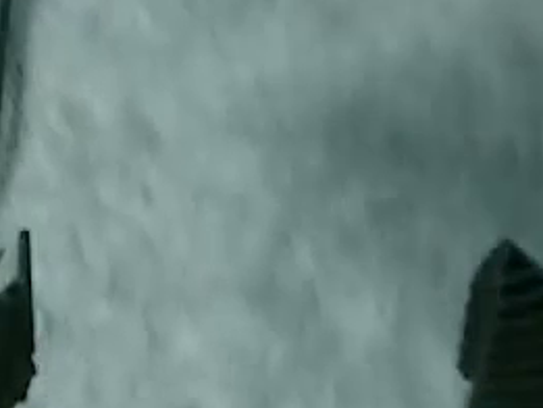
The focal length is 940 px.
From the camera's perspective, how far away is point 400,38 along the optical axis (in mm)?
177

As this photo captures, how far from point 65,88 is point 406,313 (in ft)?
0.266

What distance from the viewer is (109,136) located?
191 mm

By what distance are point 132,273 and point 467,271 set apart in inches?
2.51

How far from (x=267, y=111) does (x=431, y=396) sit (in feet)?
0.193

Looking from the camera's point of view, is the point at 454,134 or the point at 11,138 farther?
the point at 11,138

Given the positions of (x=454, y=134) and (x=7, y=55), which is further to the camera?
(x=7, y=55)

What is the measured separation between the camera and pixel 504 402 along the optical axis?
97mm

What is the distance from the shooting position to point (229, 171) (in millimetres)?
185

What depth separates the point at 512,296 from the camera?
0.114 metres

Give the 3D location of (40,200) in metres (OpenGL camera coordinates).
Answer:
(-0.049, 0.000, -0.195)

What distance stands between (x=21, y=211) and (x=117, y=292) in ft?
0.090

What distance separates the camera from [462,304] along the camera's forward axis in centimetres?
17.6

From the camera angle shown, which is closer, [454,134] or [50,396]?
[454,134]

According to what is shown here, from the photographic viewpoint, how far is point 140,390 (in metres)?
0.191

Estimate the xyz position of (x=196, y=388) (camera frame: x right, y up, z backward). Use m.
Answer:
(-0.015, -0.036, -0.188)

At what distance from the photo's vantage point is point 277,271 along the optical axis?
0.184 metres

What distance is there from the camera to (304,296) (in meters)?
0.182

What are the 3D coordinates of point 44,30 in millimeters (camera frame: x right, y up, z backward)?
(-48, 37, -195)

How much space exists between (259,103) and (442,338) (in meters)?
0.054
